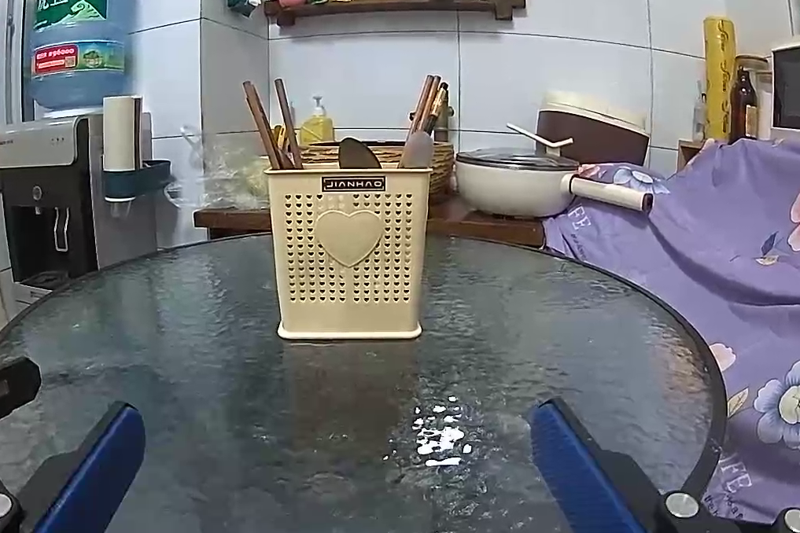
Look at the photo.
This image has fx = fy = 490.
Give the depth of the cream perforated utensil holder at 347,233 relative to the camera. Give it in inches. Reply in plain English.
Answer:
16.4 in.
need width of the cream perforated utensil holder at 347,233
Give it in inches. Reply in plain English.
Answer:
It measures about 5.2 in.
